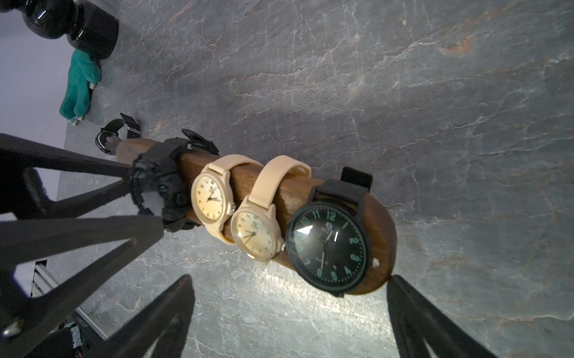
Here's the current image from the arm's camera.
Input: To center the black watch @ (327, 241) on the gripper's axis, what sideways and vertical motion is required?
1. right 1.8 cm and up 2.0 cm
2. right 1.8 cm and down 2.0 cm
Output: 1
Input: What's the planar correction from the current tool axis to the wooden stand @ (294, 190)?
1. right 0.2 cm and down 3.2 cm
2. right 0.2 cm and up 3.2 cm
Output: 2
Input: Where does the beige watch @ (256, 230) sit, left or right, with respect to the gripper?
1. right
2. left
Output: 2
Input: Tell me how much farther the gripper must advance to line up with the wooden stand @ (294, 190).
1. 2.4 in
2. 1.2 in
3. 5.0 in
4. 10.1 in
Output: 2
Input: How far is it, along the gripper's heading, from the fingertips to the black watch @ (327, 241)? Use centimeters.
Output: 0.8 cm
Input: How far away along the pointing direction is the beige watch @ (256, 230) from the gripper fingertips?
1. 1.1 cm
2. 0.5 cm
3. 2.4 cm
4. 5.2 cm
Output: 3
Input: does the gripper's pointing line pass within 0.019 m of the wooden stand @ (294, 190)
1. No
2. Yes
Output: 1
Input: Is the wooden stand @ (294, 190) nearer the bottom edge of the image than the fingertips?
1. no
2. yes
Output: 1
